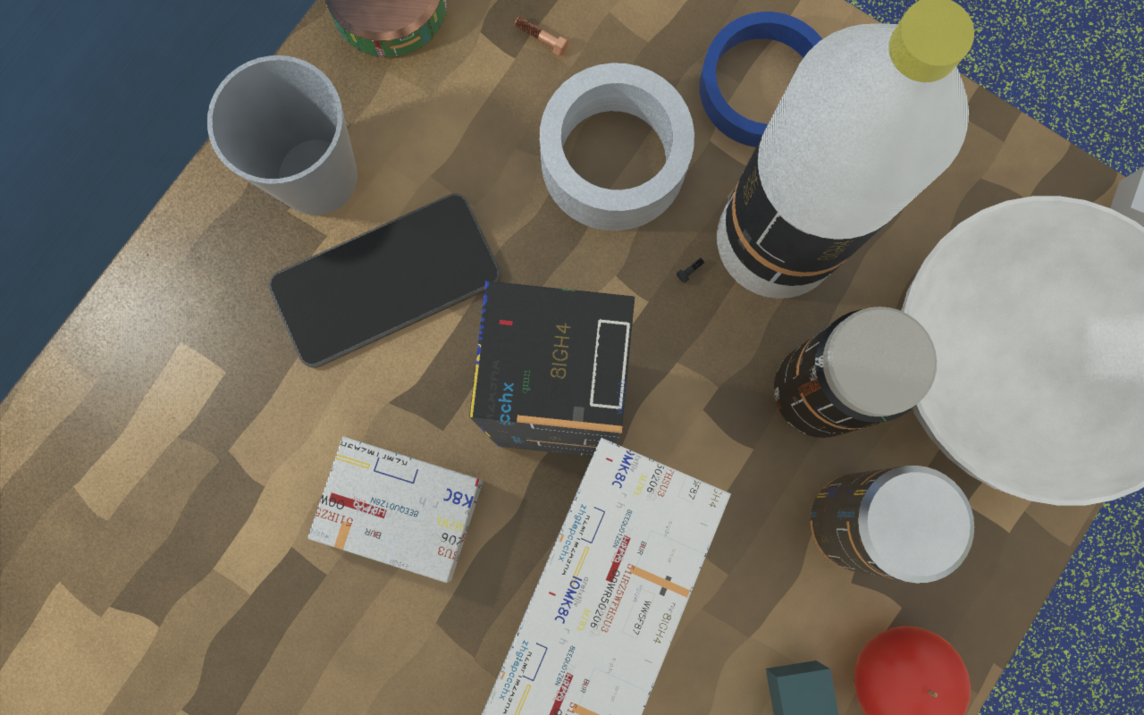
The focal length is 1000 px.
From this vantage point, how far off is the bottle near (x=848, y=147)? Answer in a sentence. Along the camera's viewing axis, the bottle near (x=848, y=147) is 18.3 inches out.
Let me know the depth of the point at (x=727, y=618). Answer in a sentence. From the lens, the point at (x=727, y=618) is about 26.6 inches away.
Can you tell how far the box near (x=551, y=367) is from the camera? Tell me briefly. The scene depth at the box near (x=551, y=367) is 19.1 inches.
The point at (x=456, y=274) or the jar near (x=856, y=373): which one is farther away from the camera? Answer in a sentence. Measured from the camera, the farther of the point at (x=456, y=274) and the jar near (x=856, y=373) is the point at (x=456, y=274).
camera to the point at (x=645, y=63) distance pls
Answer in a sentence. The camera's distance to the point at (x=645, y=63) comes out to 29.0 inches.
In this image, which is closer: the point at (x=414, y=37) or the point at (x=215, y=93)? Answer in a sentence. Of the point at (x=414, y=37) and the point at (x=215, y=93), the shallower in depth is the point at (x=215, y=93).
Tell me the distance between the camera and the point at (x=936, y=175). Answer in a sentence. Measured from the camera, the point at (x=936, y=175) is 18.9 inches away.
